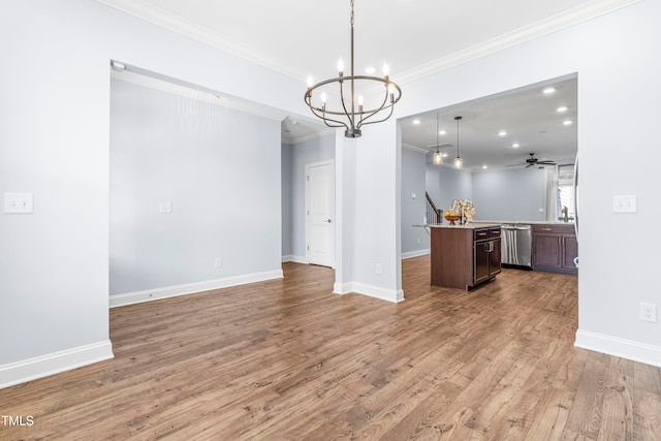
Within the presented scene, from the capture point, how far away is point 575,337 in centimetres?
256

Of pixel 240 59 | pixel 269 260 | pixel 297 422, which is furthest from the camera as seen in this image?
pixel 269 260

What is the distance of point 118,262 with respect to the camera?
3.65 meters

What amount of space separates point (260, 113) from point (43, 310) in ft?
12.2

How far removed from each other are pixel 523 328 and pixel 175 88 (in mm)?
4770

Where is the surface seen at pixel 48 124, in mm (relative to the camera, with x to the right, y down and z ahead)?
(-1878, -639, 2059)

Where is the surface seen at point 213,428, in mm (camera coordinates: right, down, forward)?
(-575, 1018, 1519)

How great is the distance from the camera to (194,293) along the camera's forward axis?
13.7ft

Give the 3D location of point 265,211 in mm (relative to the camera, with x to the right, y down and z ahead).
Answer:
(-1062, -153, 5094)

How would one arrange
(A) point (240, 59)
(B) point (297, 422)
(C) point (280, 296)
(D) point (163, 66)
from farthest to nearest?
(C) point (280, 296), (A) point (240, 59), (D) point (163, 66), (B) point (297, 422)

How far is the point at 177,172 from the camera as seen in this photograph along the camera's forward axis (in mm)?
4109

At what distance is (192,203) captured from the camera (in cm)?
425

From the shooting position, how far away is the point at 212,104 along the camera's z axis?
4.41m

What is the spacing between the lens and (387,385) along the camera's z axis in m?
1.91

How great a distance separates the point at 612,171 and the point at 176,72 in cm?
356

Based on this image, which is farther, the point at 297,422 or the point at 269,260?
the point at 269,260

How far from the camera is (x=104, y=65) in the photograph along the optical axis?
89.5 inches

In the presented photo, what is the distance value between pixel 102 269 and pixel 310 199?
4556 millimetres

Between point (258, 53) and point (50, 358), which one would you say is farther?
point (258, 53)

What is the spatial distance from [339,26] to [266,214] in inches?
122

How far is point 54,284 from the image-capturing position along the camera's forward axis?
2.09m

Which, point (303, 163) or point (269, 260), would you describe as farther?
point (303, 163)

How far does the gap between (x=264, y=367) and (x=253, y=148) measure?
3579mm
